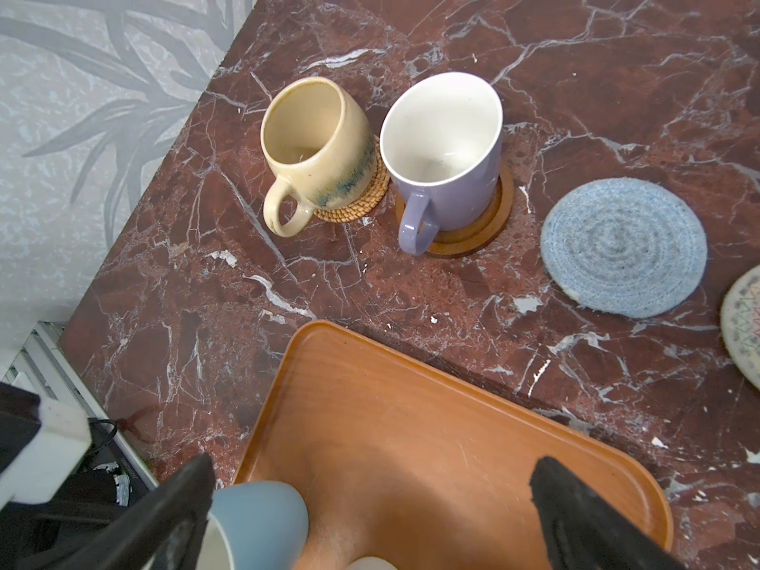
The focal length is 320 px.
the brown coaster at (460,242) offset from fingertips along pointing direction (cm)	21
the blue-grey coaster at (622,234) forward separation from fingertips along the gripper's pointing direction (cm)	18
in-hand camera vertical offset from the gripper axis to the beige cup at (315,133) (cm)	up by 7
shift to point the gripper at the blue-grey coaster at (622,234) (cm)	right by 20, up by 1
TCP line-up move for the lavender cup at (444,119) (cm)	right by 7, up by 8
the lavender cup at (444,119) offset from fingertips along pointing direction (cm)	23
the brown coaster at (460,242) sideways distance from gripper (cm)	right by 9
